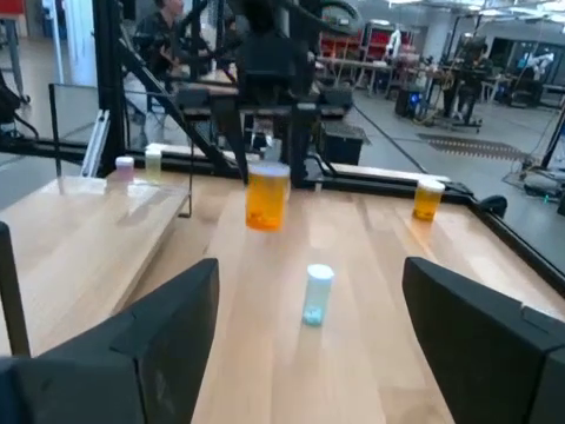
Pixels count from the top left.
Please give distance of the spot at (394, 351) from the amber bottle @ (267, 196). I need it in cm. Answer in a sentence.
The amber bottle @ (267, 196) lies at a distance from the spot at (394, 351) of about 20.1 centimeters.
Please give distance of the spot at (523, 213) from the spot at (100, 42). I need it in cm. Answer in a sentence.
The spot at (100, 42) lies at a distance from the spot at (523, 213) of about 365.0 centimeters.
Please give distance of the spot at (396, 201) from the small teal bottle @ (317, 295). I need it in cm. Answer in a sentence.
The small teal bottle @ (317, 295) lies at a distance from the spot at (396, 201) of about 43.3 centimeters.
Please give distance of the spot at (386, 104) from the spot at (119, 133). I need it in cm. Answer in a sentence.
The spot at (119, 133) lies at a distance from the spot at (386, 104) of about 493.9 centimeters.
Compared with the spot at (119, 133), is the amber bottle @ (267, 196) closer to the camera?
yes
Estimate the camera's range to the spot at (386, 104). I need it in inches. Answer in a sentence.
Looking through the camera, the spot at (386, 104) is about 204.2 inches away.
